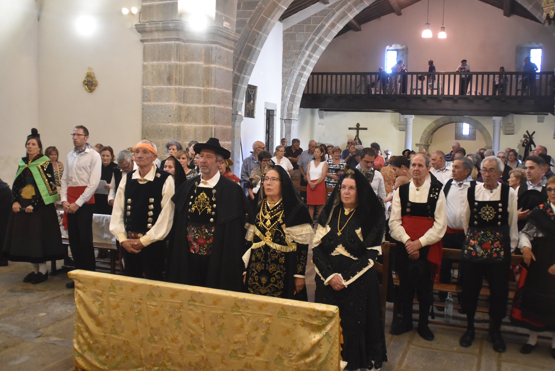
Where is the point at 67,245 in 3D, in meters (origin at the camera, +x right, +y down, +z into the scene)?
(-2.26, 0.65, 5.64)

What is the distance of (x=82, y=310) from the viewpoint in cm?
327

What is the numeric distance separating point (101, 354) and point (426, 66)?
19060 millimetres

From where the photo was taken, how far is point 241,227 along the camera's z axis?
3636 millimetres

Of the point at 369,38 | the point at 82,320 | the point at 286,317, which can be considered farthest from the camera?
the point at 369,38

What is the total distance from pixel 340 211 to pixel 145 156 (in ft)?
5.06

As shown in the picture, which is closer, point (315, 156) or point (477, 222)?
point (477, 222)

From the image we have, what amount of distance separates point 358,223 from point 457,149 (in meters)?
5.84

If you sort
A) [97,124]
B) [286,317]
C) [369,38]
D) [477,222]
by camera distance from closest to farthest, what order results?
[286,317], [477,222], [97,124], [369,38]

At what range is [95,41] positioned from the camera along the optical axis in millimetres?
7677

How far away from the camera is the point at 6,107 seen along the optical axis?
7880 millimetres

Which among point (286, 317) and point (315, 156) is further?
point (315, 156)

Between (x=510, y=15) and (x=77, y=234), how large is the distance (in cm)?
1843

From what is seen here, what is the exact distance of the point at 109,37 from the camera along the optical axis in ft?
24.8

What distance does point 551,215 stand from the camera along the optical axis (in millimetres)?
3731

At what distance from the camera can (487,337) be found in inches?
160

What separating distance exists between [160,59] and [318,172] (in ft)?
9.67

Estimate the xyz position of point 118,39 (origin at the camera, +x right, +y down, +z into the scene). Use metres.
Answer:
(-2.28, -2.10, 7.50)

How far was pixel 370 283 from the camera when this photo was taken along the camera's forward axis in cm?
323

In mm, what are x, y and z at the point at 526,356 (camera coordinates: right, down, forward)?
(1810, 1241, 3728)

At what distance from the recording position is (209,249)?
3617mm

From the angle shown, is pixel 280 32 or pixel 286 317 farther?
pixel 280 32

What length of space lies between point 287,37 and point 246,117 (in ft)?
11.0
